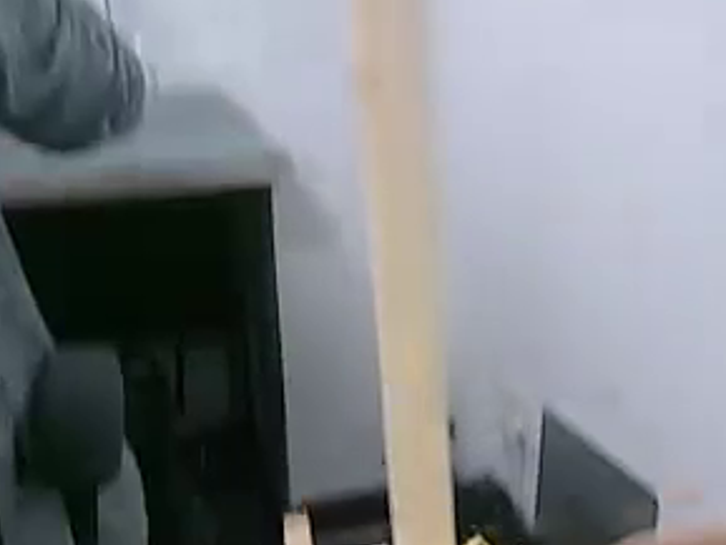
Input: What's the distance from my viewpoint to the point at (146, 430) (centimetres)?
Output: 136.4
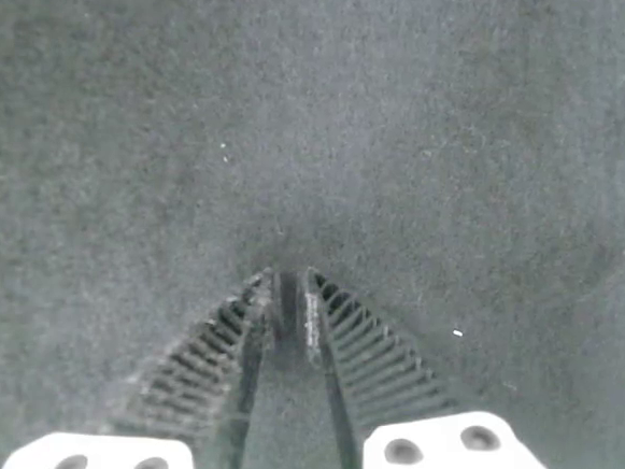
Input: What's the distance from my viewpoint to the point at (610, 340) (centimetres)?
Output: 14.5
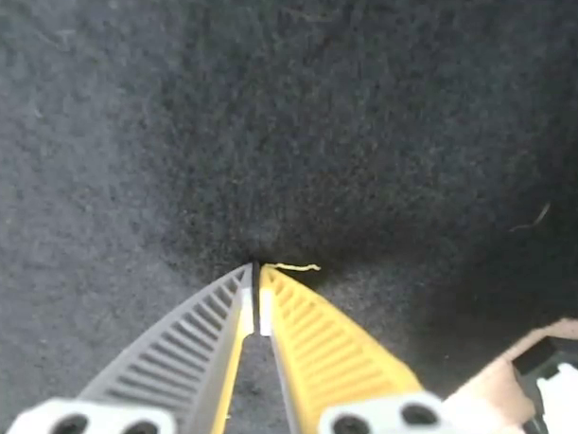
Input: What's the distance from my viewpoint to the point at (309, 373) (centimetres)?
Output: 8.8
